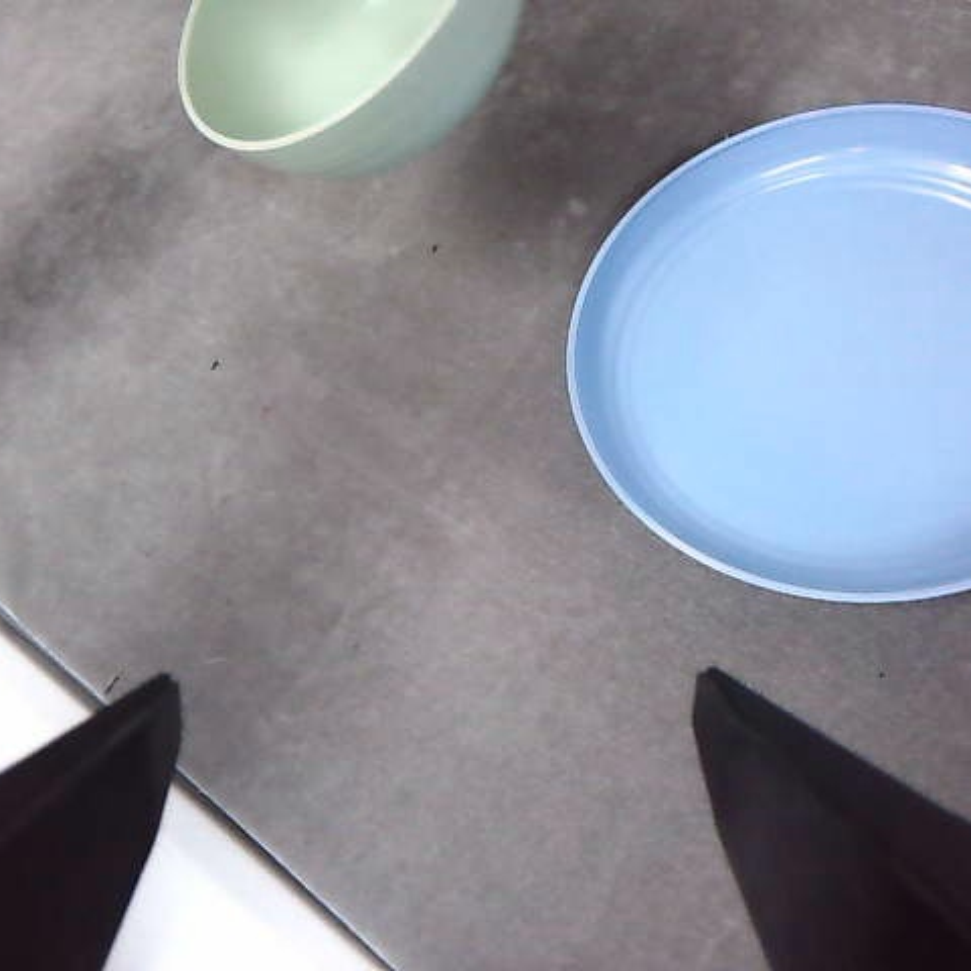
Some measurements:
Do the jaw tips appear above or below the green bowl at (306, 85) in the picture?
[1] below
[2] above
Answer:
[1]
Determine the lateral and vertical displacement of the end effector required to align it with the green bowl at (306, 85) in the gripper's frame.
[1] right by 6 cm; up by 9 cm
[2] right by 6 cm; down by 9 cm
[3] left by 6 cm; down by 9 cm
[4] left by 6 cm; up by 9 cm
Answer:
[4]
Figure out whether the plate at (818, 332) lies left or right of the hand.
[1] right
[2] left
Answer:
[1]
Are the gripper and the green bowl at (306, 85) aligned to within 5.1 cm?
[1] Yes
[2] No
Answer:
[2]
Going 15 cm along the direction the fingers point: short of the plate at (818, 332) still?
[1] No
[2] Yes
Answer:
[2]
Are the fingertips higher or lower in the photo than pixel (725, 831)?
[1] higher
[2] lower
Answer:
[1]
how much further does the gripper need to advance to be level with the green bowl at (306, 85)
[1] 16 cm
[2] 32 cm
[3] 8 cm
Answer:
[2]
